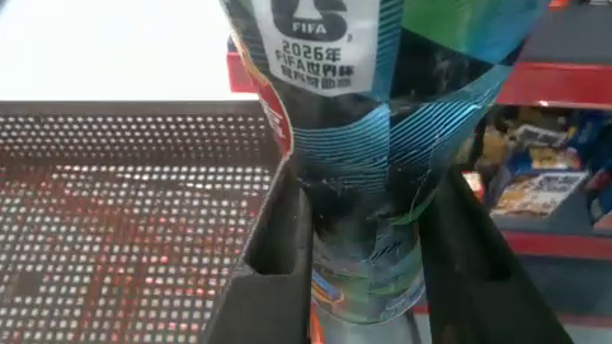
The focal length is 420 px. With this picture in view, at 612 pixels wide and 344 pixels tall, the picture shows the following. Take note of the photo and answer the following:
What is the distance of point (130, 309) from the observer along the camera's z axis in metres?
0.417

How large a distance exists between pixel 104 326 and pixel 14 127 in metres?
0.233

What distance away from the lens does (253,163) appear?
479 mm

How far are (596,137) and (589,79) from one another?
1.146ft

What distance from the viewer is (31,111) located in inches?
17.50

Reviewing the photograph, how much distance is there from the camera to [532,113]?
676 millimetres

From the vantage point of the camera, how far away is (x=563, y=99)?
14.86 inches

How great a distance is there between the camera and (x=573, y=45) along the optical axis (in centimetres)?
37.8

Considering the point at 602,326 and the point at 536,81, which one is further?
the point at 602,326

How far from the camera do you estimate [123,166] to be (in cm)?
48.9

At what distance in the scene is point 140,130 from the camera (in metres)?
0.454

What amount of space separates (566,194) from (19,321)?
2.512 ft

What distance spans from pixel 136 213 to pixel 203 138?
110 mm

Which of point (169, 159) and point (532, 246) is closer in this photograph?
point (169, 159)

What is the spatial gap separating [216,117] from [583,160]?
595mm

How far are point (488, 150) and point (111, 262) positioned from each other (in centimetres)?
62.3

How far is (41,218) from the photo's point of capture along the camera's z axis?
1.523ft

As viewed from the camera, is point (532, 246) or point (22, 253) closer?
point (22, 253)

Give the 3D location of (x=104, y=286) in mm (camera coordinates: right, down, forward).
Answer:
(-203, 115, 428)

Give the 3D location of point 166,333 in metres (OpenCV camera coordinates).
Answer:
(-0.133, 0.155, 0.405)

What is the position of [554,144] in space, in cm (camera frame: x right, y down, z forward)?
(40.7, -4.6, 65.5)
